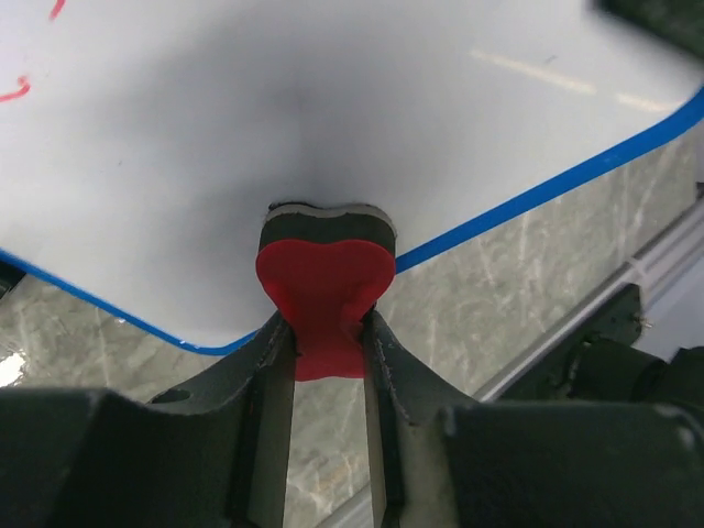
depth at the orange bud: not found
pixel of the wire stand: not in view
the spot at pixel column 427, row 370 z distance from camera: 9.4 centimetres
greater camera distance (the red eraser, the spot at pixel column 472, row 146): the red eraser
